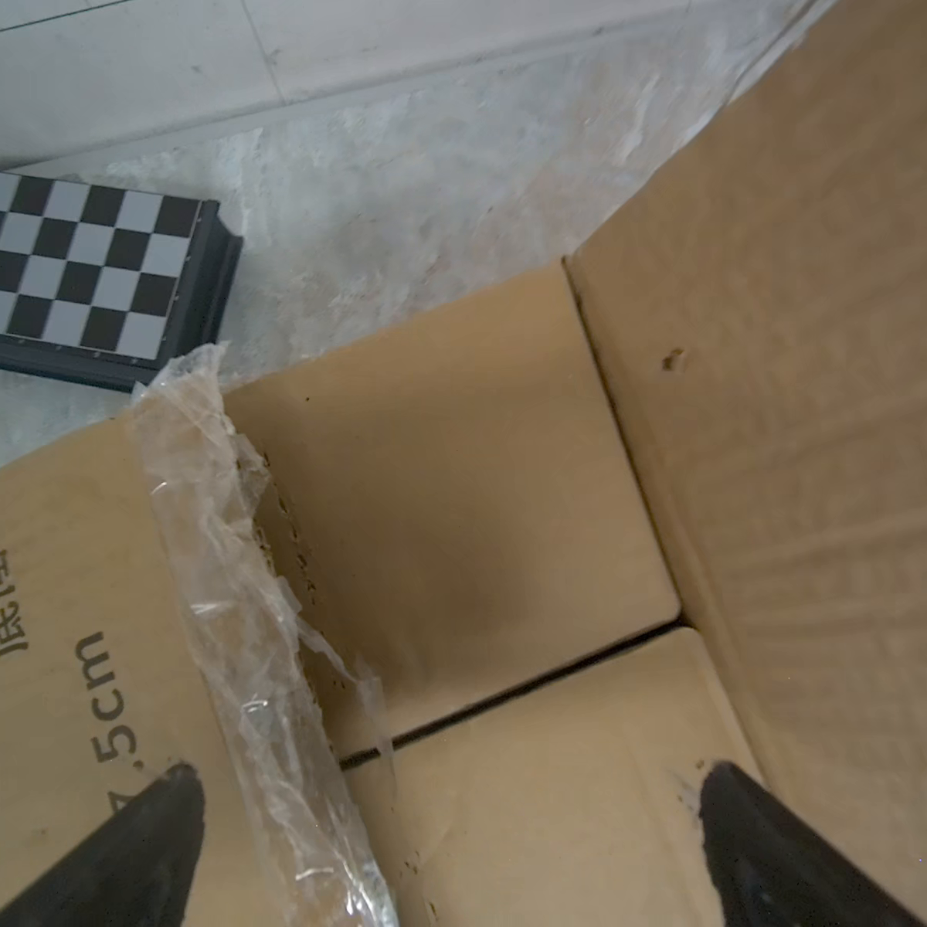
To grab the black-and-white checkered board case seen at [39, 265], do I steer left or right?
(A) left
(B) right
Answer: (A) left
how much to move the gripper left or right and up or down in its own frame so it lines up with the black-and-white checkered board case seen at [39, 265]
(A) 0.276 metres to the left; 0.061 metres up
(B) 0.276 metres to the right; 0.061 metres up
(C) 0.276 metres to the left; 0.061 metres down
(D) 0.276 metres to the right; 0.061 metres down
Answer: (A) 0.276 metres to the left; 0.061 metres up
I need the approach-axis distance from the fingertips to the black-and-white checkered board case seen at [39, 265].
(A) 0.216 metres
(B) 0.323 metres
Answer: (B) 0.323 metres
